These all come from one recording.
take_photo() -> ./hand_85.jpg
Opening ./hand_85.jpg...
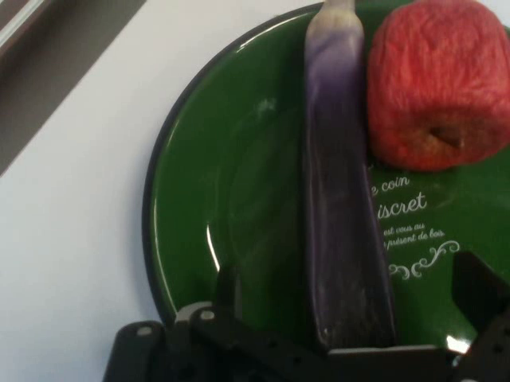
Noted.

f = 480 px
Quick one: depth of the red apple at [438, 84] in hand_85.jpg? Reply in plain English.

The distance between the lens and the red apple at [438, 84] in hand_85.jpg is 199 millimetres.

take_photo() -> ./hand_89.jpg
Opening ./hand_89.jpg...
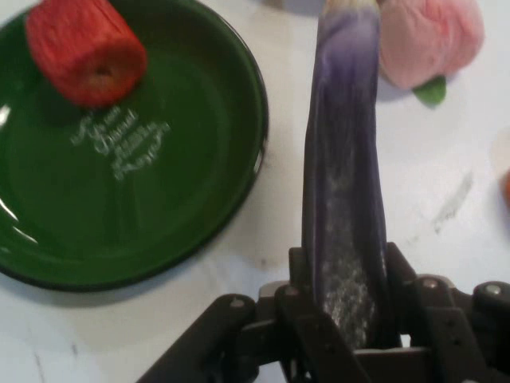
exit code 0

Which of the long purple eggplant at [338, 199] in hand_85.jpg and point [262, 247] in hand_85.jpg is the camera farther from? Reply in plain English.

Between the long purple eggplant at [338, 199] in hand_85.jpg and point [262, 247] in hand_85.jpg, the object deeper in the scene is point [262, 247] in hand_85.jpg.

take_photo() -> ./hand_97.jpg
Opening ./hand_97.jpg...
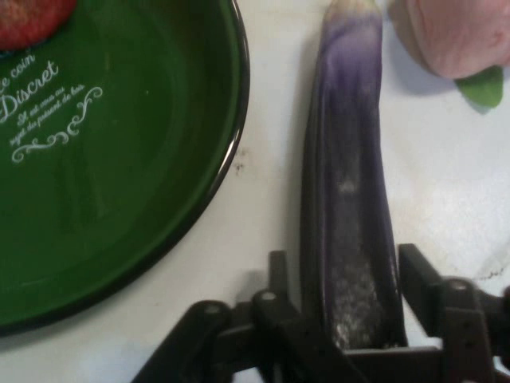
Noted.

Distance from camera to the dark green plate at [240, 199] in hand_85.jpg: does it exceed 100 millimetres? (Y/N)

Y

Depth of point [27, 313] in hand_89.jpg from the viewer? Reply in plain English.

The distance from the camera to point [27, 313] in hand_89.jpg comes out to 318 millimetres.

